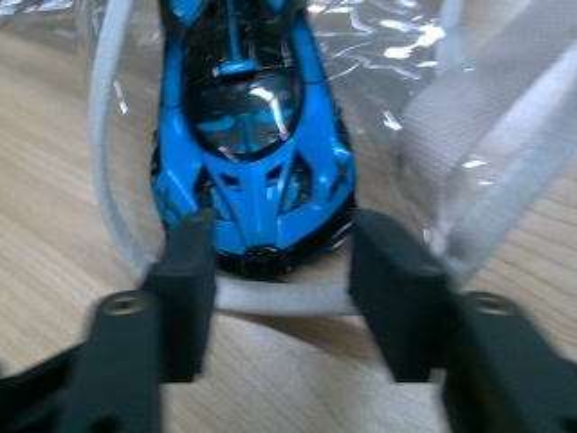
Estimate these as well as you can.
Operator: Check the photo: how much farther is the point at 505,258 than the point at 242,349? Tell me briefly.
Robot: The point at 505,258 is farther by 24 mm.
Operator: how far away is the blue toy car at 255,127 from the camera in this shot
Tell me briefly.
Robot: The camera is 112 mm from the blue toy car at 255,127.
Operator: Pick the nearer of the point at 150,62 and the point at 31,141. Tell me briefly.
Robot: The point at 31,141 is in front.
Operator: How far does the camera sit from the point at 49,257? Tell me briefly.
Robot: Approximately 135 mm.
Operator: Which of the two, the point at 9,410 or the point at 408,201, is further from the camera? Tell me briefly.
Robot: The point at 408,201, by depth.
